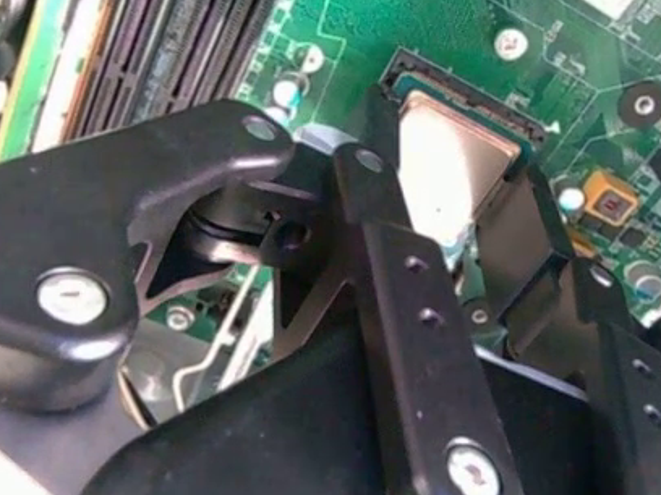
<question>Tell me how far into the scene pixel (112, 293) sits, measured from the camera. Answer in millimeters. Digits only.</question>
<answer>70</answer>
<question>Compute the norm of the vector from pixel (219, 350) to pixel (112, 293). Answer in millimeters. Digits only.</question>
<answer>126</answer>
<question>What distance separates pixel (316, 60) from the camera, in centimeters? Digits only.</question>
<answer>15.1</answer>
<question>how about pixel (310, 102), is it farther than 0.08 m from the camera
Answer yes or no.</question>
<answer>Yes</answer>
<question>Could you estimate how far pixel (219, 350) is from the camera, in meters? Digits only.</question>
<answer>0.193</answer>
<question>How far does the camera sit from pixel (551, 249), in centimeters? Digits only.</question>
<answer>12.2</answer>
